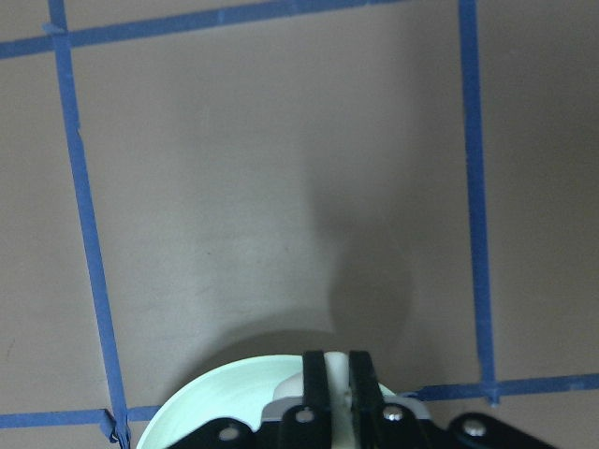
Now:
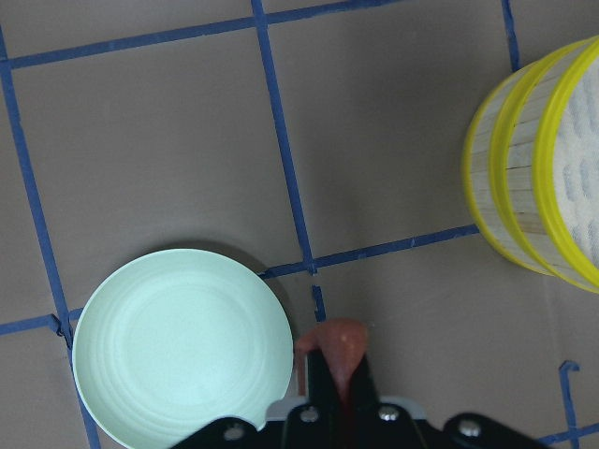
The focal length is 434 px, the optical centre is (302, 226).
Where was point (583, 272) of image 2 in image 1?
out of view
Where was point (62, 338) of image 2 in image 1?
[116, 444]
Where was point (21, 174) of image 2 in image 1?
[75, 207]
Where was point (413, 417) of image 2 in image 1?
on the gripper
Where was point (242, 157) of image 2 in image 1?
[407, 211]
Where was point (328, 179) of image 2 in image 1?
[543, 259]
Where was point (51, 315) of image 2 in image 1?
[104, 411]
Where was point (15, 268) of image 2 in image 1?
[59, 340]
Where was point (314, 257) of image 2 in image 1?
[497, 380]
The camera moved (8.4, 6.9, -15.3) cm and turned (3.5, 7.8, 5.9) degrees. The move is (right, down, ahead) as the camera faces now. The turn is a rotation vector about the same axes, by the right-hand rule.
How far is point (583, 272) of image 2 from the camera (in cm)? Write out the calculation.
Match in image 1: out of view, so can't triangulate
Depth ≈ 32.9 cm
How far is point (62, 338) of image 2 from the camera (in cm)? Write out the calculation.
Match in image 1: (116, 444)
Lens distortion: small
Without the rotation = (116, 444) rotated by (-3.5, -7.8, -5.9) degrees = (61, 519)
Disparity in y = 519 - 338 = 181 px
Pixels from centre = 519 - 226 = 293 px
Depth = (focal length * move down - pixels from centre * move ahead) / disparity = (434 * 6.9 - 293 * (-15.3)) / 181 = (2994.6 - (-4482.9)) / 181 = 7477.5 / 181 = 41.3 cm
